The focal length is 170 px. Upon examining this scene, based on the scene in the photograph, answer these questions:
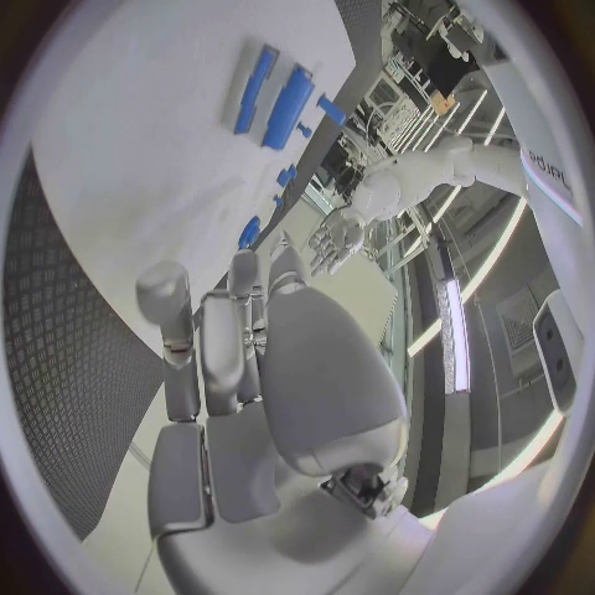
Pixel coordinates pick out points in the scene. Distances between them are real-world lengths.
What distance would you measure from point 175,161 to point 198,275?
0.171 m

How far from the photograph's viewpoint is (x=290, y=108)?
4.11 inches

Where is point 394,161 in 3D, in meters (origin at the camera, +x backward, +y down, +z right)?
(-0.310, -0.263, 0.249)

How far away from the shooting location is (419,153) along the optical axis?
284mm

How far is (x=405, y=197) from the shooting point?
32.2 centimetres

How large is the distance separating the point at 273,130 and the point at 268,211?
0.291m

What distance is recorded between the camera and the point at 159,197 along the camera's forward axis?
0.084 meters

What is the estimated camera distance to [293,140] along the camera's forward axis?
0.220 metres

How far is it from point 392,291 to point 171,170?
5.615 ft

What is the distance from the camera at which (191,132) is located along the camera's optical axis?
7.2 cm

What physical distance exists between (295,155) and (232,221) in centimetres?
17.9

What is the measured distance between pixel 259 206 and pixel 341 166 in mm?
1781

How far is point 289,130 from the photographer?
0.123 metres

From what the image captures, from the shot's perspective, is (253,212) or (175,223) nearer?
(175,223)

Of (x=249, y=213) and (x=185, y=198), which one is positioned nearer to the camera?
(x=185, y=198)

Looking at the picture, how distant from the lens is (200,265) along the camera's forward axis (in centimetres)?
21.4

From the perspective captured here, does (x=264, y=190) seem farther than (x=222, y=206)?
Yes

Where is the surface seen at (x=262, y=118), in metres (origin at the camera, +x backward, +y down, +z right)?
(-0.122, -0.135, -0.028)

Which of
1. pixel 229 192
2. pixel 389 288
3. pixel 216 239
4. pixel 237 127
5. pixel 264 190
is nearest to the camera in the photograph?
pixel 237 127

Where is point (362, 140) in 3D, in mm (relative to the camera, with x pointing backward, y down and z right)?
(-640, -612, 344)

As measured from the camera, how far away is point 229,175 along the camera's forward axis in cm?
14.7

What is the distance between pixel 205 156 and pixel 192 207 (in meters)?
0.041

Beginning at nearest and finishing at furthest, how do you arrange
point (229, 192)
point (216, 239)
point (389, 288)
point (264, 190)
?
point (229, 192) → point (216, 239) → point (264, 190) → point (389, 288)
